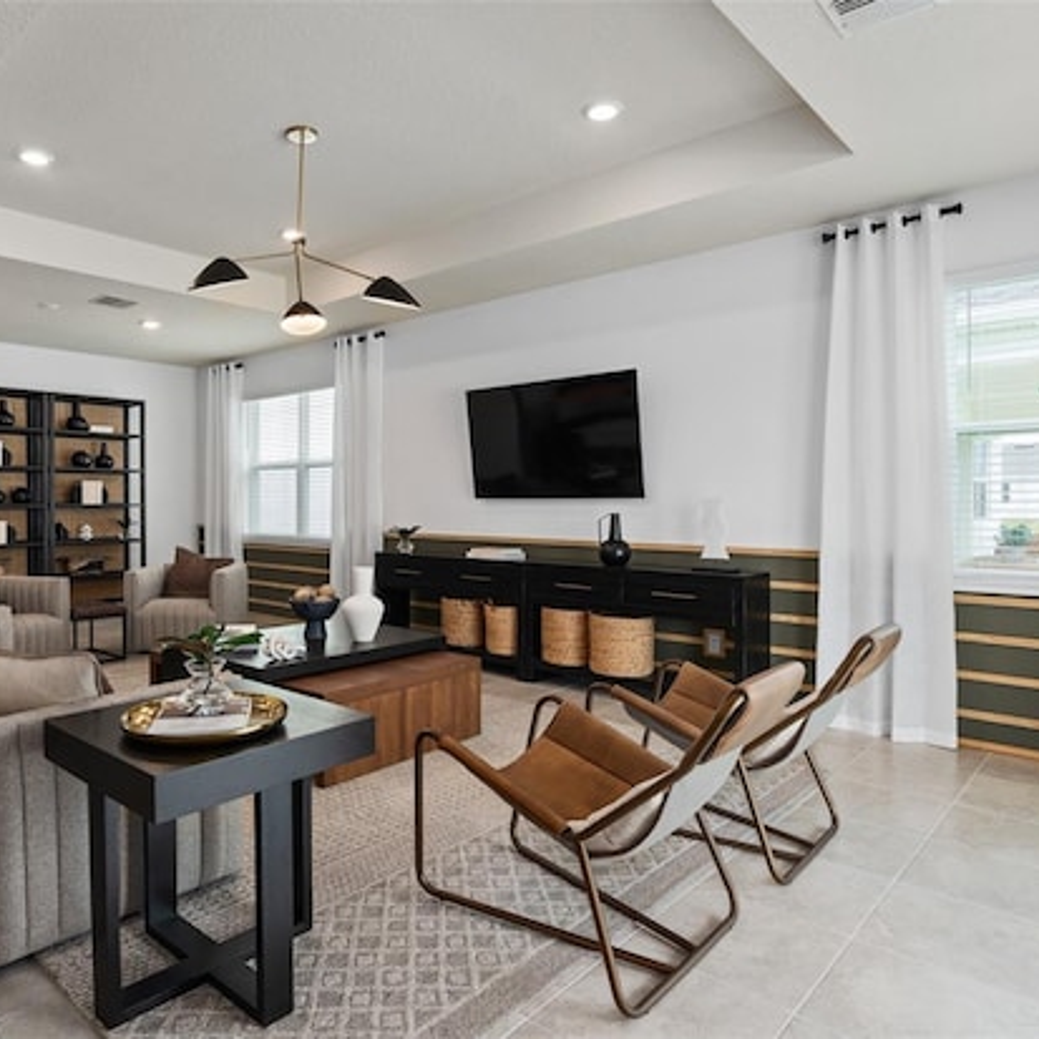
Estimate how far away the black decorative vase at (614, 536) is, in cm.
496.9
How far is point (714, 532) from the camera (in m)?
4.734
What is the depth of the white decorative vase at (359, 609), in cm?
417.6
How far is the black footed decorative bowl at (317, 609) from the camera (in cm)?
408.6
